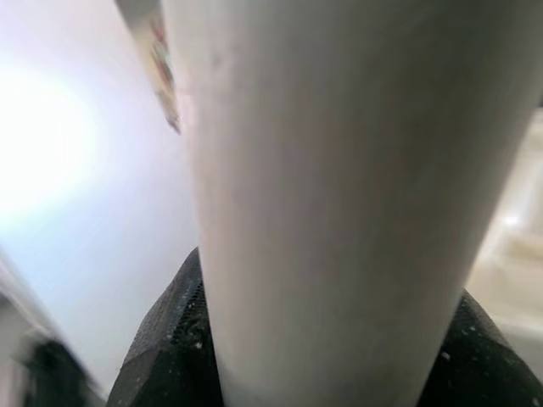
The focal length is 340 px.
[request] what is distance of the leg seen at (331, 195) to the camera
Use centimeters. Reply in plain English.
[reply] From where the picture was taken, the leg seen at (331, 195) is about 5.0 centimeters away.
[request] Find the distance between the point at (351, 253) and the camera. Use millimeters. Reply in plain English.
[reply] The point at (351, 253) sits 54 millimeters from the camera.
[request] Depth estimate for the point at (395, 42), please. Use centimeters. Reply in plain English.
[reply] The point at (395, 42) appears at a camera distance of 4.1 centimeters.
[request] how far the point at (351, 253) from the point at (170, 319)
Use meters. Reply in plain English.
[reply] The vector from the point at (351, 253) to the point at (170, 319) has a length of 0.034 meters.
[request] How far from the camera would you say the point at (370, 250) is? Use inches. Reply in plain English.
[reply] Measured from the camera, the point at (370, 250) is 2.1 inches away.
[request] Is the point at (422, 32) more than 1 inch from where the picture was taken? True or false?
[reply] true
